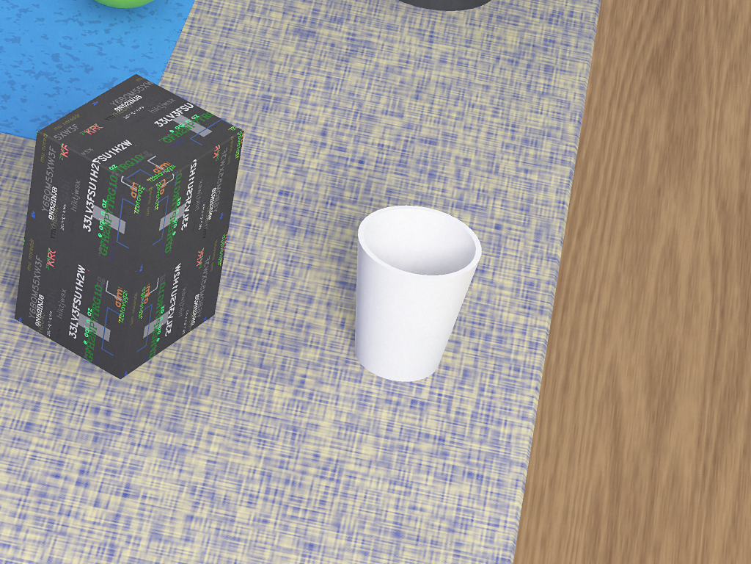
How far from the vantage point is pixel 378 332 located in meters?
1.820

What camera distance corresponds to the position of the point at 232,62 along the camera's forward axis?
2070mm

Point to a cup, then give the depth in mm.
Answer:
(410,288), 1793 mm

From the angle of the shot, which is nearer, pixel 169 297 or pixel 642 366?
pixel 169 297

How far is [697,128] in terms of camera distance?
3.693 meters

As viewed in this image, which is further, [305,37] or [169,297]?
[305,37]

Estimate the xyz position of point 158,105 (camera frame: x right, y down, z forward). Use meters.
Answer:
(-0.113, -0.092, 1.796)

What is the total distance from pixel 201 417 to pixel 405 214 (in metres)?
0.159

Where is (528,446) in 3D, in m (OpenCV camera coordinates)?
(0.080, 0.086, 1.811)

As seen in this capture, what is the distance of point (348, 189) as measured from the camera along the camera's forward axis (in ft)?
6.492

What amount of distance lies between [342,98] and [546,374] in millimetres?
1263

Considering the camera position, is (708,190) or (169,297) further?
(708,190)

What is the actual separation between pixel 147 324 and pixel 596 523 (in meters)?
1.374

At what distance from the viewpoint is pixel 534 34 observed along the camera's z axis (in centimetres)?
215.2

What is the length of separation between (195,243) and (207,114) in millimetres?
67

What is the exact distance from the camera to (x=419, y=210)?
1.838 meters

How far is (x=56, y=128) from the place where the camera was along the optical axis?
176.4cm

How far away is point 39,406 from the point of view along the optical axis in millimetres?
1772
